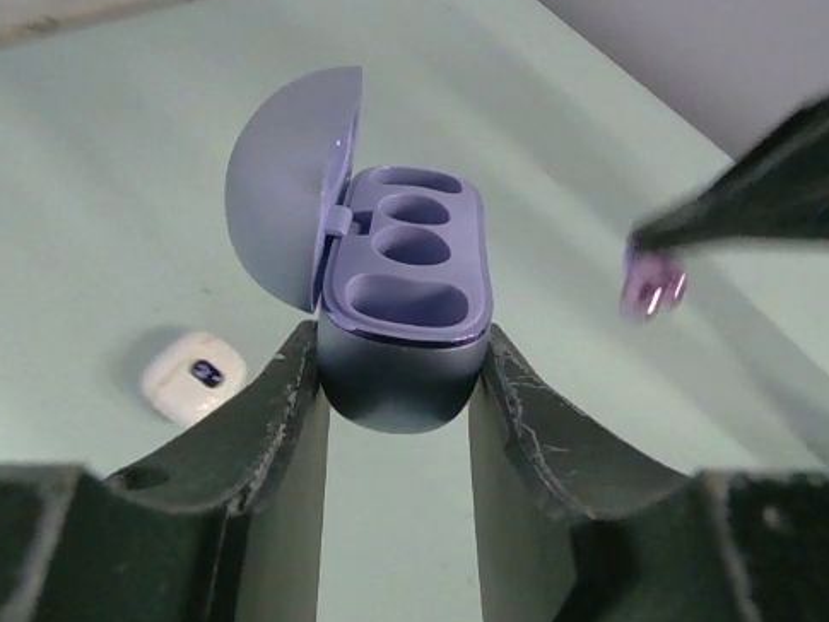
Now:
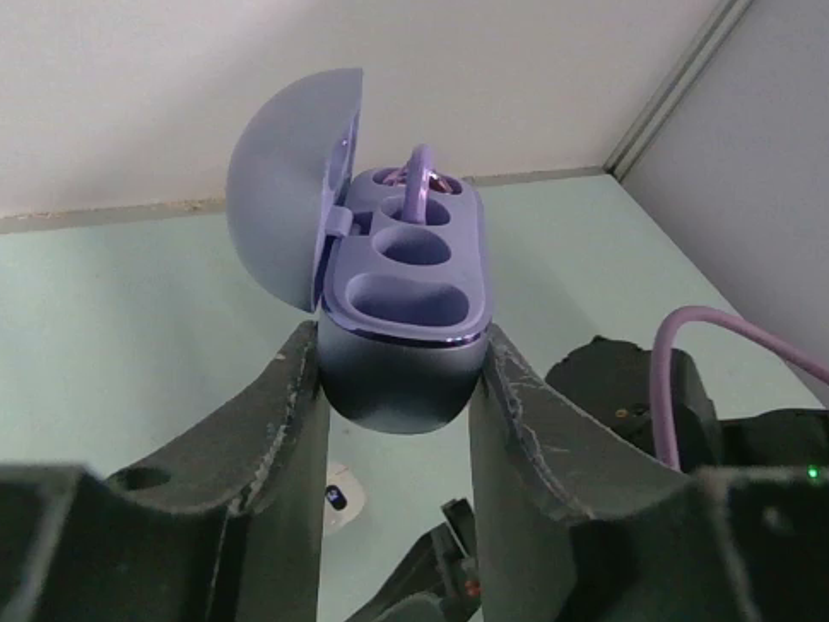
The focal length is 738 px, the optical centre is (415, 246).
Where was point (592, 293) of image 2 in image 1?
[463, 74]
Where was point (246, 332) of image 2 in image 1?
[45, 200]
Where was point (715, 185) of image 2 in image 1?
out of view
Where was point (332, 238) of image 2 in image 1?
moved
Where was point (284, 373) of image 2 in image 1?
on the gripper
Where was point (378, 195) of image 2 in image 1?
moved
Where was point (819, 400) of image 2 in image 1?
[712, 144]
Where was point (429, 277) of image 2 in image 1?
moved
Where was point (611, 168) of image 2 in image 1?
out of view
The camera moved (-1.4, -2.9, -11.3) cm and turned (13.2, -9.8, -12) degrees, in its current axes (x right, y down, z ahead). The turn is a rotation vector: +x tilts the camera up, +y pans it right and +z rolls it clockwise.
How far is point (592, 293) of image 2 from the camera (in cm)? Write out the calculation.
Same point in image 1: (463, 74)
Lens distortion: small
With the camera's turn undone = (463, 74) rotated by (-13.2, 9.8, 12) degrees = (607, 271)
Disparity in y = 271 - 293 = -22 px
Pixels from centre = 271 - 246 = 25 px
Depth = (focal length * move down - pixels from centre * move ahead) / disparity = (738 * (-2.9) - 25 * (-11.3)) / (-22) = (-2140.2 - (-282.5)) / (-22) = -1857.7 / (-22) = 84.4 cm
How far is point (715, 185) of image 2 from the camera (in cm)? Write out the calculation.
Same point in image 1: out of view, so can't triangulate
Depth by eye ~ 98.6 cm
